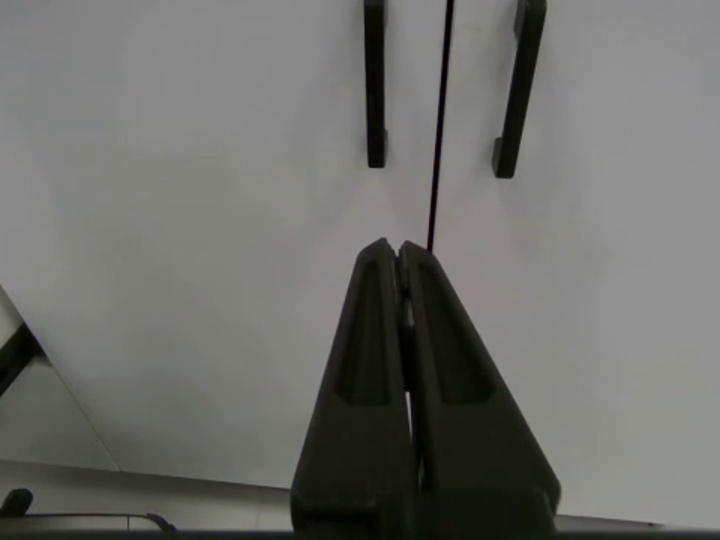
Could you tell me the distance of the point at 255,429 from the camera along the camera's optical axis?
1.850 feet

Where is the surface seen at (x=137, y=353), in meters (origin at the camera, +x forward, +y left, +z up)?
(0.493, 0.225, -0.084)

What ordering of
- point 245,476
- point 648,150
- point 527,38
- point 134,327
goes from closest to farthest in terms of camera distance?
point 527,38, point 648,150, point 134,327, point 245,476

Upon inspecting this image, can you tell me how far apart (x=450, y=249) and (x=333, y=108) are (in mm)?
139

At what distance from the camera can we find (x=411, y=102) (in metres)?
0.306

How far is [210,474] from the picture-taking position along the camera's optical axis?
25.60 inches

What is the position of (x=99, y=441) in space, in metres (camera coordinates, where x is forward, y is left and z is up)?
(0.627, 0.334, -0.221)

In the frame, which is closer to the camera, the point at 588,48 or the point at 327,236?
the point at 588,48

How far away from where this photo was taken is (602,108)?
29.9 cm

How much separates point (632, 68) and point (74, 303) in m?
0.484

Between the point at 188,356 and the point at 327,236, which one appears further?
the point at 188,356

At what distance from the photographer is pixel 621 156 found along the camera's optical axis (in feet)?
1.042

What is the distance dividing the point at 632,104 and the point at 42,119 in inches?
15.21

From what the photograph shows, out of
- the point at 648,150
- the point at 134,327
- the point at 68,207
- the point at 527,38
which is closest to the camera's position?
the point at 527,38

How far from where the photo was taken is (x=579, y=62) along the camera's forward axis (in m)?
0.282

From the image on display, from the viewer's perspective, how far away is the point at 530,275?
0.388m

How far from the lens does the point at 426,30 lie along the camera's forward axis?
278 mm

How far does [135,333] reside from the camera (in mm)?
474

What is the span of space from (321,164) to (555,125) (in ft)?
0.507

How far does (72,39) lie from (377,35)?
0.190 meters

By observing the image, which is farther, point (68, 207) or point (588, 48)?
point (68, 207)

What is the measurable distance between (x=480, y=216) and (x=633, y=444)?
1.146 feet

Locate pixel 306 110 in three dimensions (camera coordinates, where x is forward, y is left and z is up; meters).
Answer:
(0.314, 0.034, 0.103)
